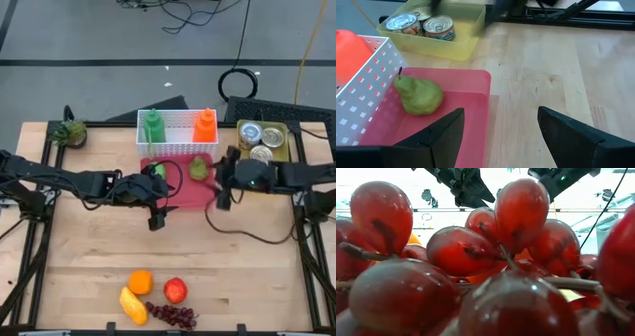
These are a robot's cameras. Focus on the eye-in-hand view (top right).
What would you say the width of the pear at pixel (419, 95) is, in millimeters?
Maybe 87 mm.
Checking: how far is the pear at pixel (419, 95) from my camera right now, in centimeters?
Around 26.8 cm.
